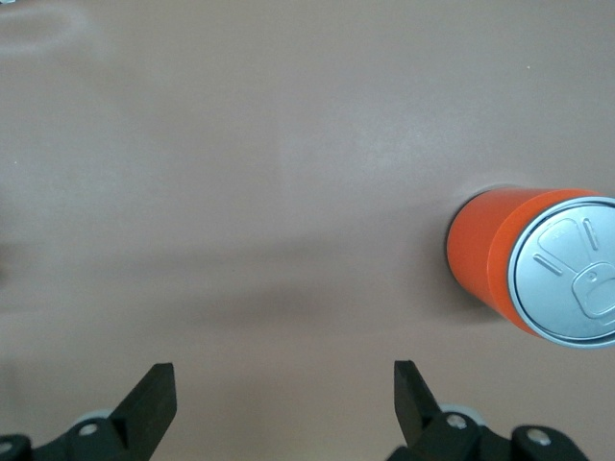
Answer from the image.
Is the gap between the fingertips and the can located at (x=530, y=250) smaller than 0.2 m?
no
